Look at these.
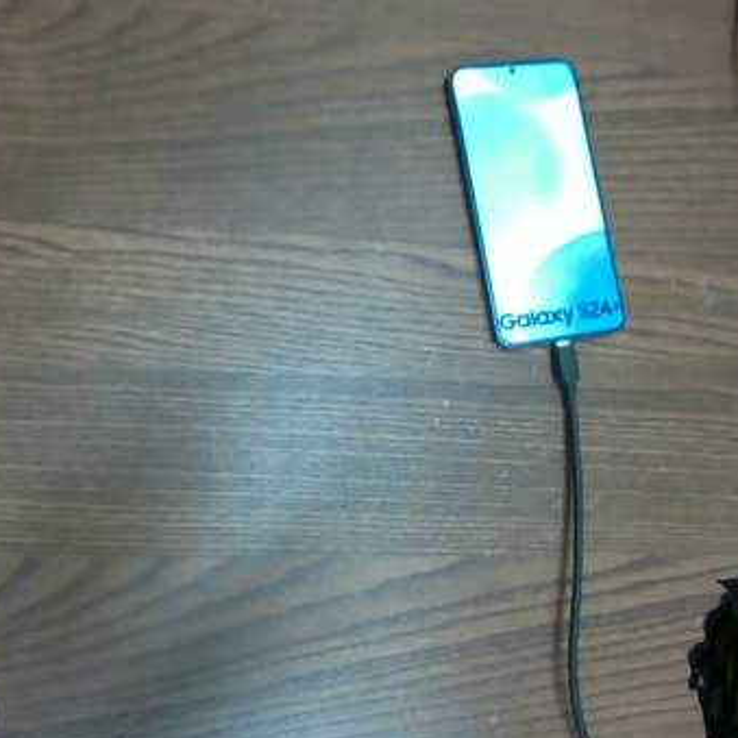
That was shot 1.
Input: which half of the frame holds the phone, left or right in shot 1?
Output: Right.
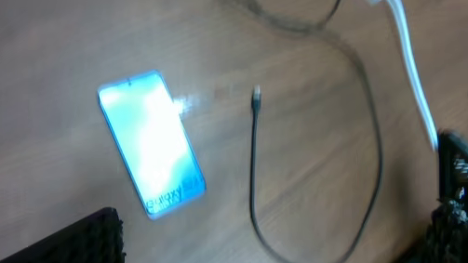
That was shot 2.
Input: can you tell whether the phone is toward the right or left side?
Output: Left.
